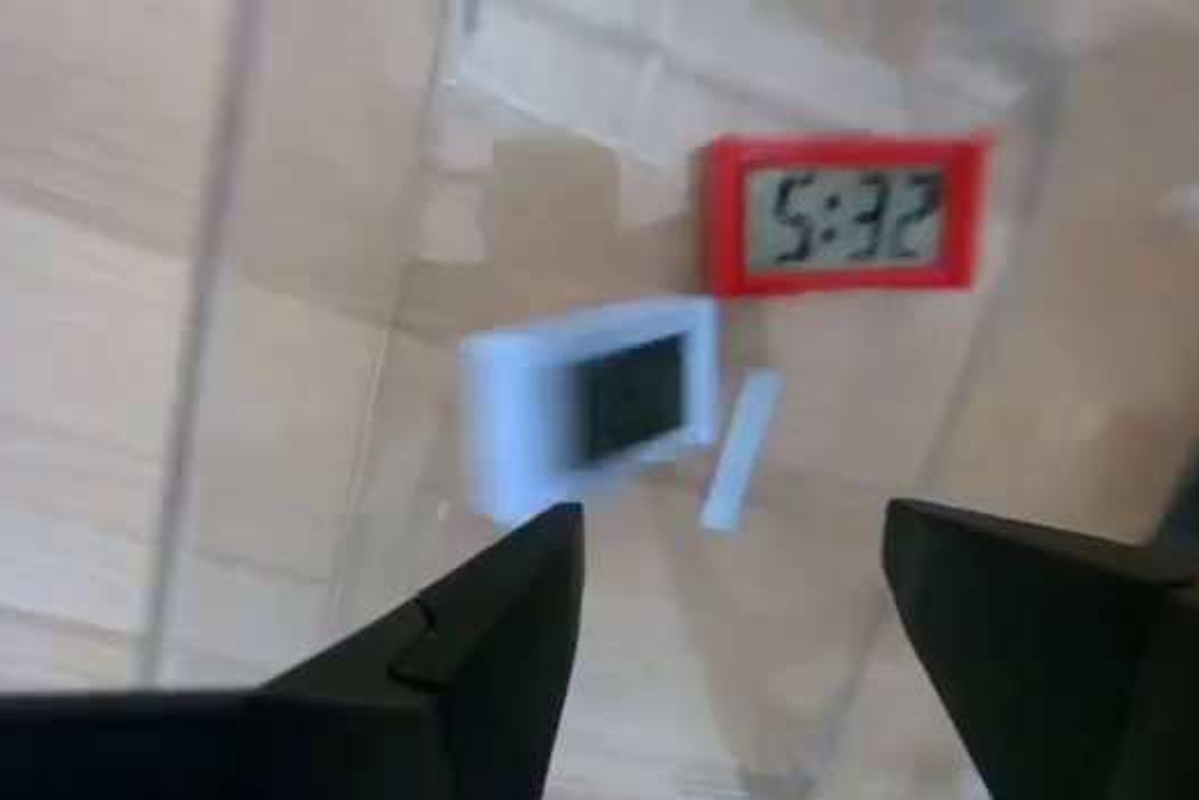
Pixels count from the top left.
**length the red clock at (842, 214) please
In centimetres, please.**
About 6.3 centimetres.

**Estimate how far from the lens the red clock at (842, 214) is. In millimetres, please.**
About 169 millimetres.

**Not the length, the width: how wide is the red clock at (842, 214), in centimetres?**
About 3.3 centimetres.

